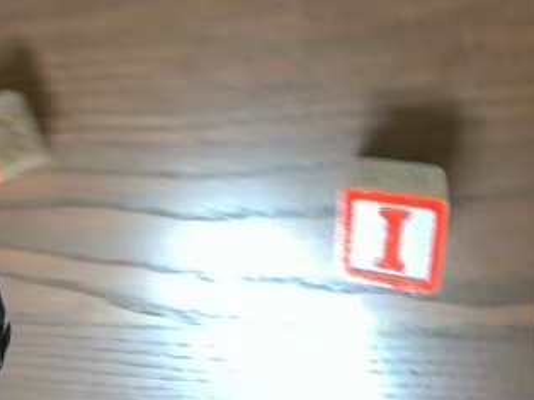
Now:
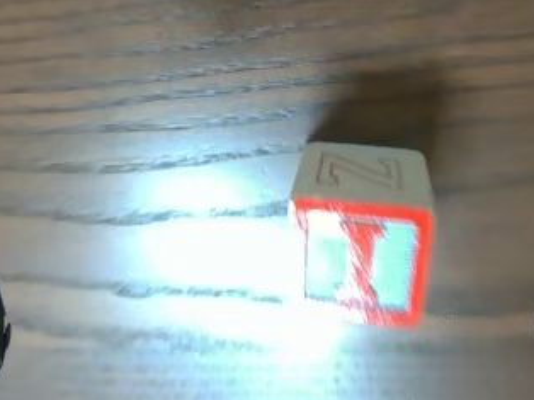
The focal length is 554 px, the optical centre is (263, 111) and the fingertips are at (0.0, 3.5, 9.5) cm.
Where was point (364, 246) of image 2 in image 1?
[396, 228]
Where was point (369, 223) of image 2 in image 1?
[400, 211]
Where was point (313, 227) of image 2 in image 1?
[358, 212]
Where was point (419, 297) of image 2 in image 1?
[437, 270]
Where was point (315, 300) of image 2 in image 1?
[357, 270]
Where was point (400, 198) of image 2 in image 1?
[423, 193]
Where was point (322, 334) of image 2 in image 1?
[359, 317]
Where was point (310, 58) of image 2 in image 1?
[357, 95]
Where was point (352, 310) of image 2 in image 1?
[386, 279]
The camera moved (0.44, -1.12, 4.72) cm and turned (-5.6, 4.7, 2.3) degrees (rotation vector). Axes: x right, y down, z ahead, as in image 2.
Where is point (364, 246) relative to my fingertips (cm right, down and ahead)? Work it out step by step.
Same point in image 1: (396, 228)
Lens distortion: small
Corrected for the turn = (396, 228) rotated by (5.6, -4.7, -2.3) degrees = (350, 167)
Parallax in y = 167 - 246 = -79 px
Pixels from centre = 167 - 111 = 56 px
Depth = (focal length · move down - pixels from centre · move ahead) / parallax = (554 · (-1.12) - 56 · 4.72) / (-79) = (-620.48 - 264.32) / (-79) = -884.8 / (-79) = 11.2 cm
Right of the camera = (x - centre x) · depth / focal length = (364 - 263) · 11.2 / 554 = 2.0 cm
Down from the camera = (y - centre y) · depth / focal length = (246 - 111) · 11.2 / 554 = 2.7 cm
From the fingertips = (right, down, depth) - fingertips = (2.0, 2.7, 11.2) - (0.0, 3.5, 9.5) = (2.0, -0.8, 1.7) cm
Between the fingers? no
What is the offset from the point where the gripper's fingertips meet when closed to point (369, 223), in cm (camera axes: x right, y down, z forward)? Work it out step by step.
Same point in image 1: (400, 211)
Lens distortion: small
Corrected for the turn = (400, 211) rotated by (5.6, -4.7, -2.3) degrees = (354, 150)
Parallax in y = 150 - 223 = -73 px
Pixels from centre = 150 - 111 = 39 px
Depth = (focal length · move down - pixels from centre · move ahead) / parallax = (554 · (-1.12) - 39 · 4.72) / (-73) = (-620.48 - 184.08) / (-73) = -804.56 / (-73) = 11.0 cm
Right of the camera = (x - centre x) · depth / focal length = (369 - 263) · 11.0 / 554 = 2.1 cm
Down from the camera = (y - centre y) · depth / focal length = (223 - 111) · 11.0 / 554 = 2.2 cm
From the fingertips = (right, down, depth) - fingertips = (2.1, 2.2, 11.0) - (0.0, 3.5, 9.5) = (2.1, -1.3, 1.5) cm
Between the fingers? no
